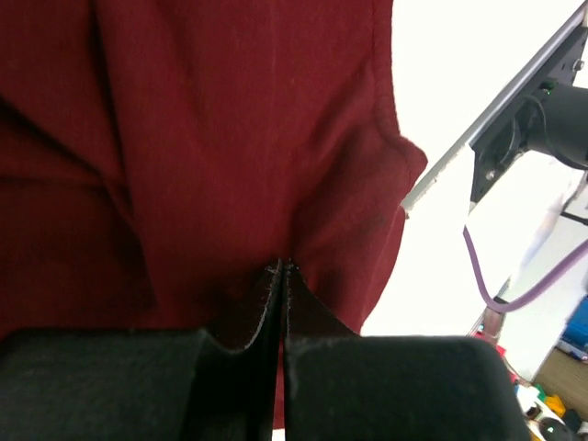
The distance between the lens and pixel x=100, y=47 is 9.2 cm.
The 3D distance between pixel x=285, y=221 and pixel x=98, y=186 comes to 7.5 cm.
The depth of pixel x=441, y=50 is 21.2 cm.
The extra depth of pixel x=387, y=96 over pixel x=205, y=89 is 6.3 cm.
